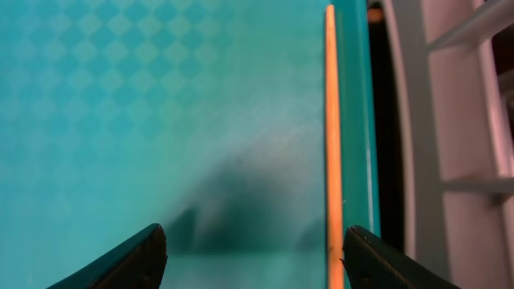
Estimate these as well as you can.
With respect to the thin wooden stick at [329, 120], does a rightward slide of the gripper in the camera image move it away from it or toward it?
Toward it
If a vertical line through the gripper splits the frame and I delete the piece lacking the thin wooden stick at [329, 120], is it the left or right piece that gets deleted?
Left
